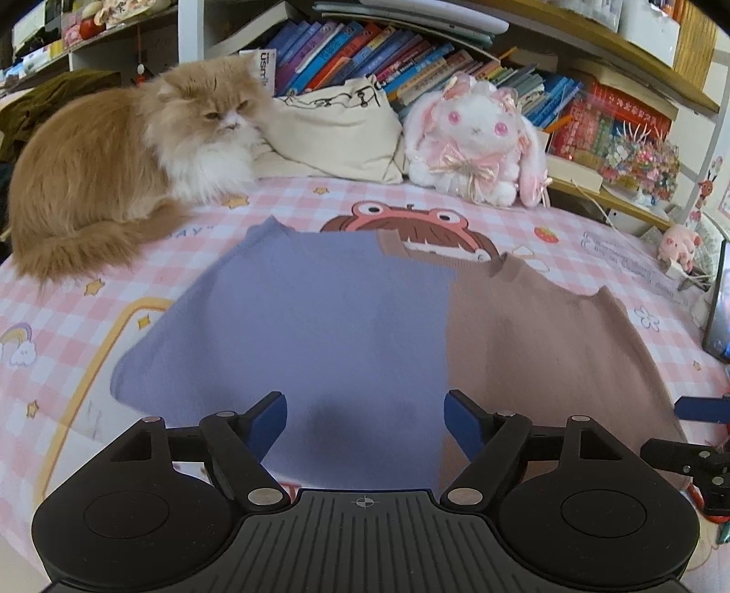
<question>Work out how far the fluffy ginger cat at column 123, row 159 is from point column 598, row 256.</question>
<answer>0.611 m</answer>
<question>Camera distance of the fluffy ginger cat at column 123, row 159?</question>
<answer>0.280 m</answer>
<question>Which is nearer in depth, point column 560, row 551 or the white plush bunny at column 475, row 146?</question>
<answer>point column 560, row 551</answer>
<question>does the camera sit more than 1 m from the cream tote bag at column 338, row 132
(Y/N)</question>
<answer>N</answer>
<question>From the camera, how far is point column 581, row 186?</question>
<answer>0.474 m</answer>
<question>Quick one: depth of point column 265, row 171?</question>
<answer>0.436 m</answer>
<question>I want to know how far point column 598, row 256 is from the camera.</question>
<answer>0.391 m</answer>
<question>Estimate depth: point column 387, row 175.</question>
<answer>0.449 m</answer>
